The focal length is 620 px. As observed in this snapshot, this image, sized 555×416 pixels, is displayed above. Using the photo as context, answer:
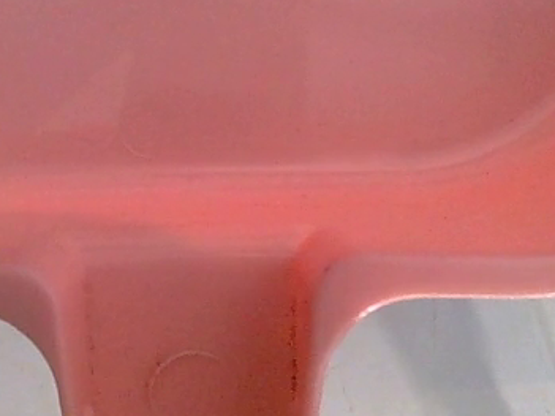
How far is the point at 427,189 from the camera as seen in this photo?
3.05 inches

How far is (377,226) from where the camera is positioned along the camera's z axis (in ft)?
0.222

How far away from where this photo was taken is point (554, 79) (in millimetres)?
85

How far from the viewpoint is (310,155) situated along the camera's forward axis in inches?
3.26

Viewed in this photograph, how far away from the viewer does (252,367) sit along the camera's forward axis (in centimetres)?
6.3

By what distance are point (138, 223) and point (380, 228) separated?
2.6 cm

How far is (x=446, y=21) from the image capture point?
0.269ft

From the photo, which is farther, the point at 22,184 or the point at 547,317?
the point at 547,317

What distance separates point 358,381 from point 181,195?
0.468 meters

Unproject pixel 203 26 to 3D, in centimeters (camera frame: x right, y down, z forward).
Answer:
(-0.9, -2.2, 7.8)

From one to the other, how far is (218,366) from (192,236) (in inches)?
0.53

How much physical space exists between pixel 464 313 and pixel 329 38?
1.922 ft

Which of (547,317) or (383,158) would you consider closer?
(383,158)

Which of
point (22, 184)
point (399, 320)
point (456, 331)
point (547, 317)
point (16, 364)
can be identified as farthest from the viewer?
point (547, 317)

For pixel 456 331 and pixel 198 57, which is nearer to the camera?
pixel 198 57

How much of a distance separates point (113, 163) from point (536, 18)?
56mm

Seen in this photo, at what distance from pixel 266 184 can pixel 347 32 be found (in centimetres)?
2.2

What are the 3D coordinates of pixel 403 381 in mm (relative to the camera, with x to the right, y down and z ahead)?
(108, 151, 546)

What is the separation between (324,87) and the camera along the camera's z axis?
0.268 ft

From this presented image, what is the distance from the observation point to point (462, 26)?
8.3 centimetres

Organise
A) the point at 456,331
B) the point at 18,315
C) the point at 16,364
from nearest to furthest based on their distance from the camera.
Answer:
the point at 18,315, the point at 16,364, the point at 456,331

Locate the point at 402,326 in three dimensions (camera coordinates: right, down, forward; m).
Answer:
(0.109, 0.106, 0.566)

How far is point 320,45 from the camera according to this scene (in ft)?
0.265
